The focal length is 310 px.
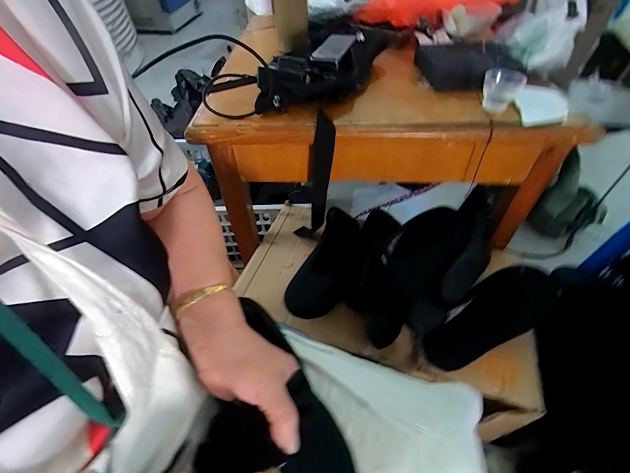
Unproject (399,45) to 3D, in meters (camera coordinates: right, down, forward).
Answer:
(0.179, -0.405, 0.655)

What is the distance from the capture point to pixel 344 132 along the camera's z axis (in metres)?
0.471

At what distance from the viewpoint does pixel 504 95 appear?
1.580 feet

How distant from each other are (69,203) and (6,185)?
0.031 metres

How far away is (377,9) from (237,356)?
2.504 feet

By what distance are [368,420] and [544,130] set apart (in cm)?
46.2

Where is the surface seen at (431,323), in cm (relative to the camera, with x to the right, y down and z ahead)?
(18.4, 13.7, 48.6)

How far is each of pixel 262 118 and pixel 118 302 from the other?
0.367 meters

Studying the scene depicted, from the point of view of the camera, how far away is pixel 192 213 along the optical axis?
1.124 ft

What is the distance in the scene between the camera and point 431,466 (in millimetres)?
299

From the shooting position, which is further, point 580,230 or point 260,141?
point 580,230

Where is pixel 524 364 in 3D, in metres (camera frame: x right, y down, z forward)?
(0.329, 0.201, 0.484)

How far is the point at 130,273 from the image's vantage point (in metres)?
0.211

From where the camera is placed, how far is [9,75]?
150mm

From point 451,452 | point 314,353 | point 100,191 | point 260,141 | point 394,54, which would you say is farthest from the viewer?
point 394,54

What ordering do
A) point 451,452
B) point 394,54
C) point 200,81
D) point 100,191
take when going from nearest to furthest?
point 100,191
point 451,452
point 394,54
point 200,81

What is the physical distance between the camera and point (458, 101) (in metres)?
0.508

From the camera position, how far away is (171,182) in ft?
1.001

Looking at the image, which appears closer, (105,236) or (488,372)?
(105,236)

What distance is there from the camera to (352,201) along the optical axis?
1.204 metres

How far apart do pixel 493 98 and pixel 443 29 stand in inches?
12.29

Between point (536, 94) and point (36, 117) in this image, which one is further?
point (536, 94)

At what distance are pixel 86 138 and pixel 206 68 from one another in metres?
2.154
